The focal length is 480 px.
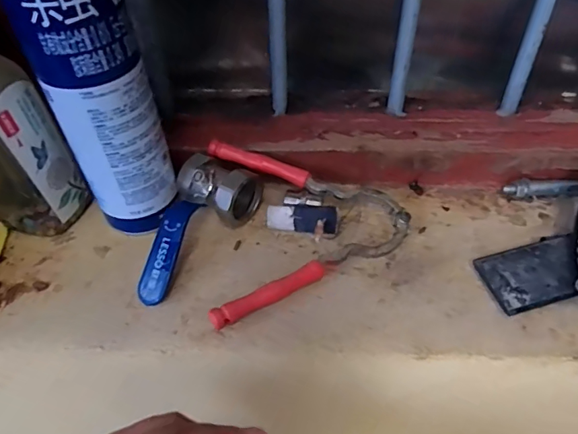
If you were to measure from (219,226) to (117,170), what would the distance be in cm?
9.4

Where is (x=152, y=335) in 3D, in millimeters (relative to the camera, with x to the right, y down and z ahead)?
(-94, 81, 338)

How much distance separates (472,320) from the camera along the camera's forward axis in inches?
13.38

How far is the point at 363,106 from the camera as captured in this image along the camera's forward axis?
17.52 inches

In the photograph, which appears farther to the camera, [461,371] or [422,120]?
[422,120]

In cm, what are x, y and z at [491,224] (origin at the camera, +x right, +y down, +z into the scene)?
(17.2, 0.7, 40.1)

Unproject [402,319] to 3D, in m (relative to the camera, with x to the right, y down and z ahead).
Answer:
(0.080, 0.073, 0.337)

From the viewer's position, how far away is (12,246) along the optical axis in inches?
15.88

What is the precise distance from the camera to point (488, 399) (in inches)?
14.66

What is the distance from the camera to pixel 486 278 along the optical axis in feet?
1.15

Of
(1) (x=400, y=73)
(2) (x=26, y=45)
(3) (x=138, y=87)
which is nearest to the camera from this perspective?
(2) (x=26, y=45)

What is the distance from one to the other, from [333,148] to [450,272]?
5.64 inches

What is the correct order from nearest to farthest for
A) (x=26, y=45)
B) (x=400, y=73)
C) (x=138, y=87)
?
(x=26, y=45) → (x=138, y=87) → (x=400, y=73)

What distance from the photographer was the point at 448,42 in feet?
1.70

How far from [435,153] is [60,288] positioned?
0.32m

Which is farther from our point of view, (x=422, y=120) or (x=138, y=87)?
(x=422, y=120)

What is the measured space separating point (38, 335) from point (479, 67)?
1.609 feet

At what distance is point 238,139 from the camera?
43.1 centimetres

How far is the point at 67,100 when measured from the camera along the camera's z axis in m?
0.31

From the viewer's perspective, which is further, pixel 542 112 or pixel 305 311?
pixel 542 112

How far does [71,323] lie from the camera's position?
0.35 m

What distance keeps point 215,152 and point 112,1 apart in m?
0.15

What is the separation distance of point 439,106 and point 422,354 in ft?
0.76
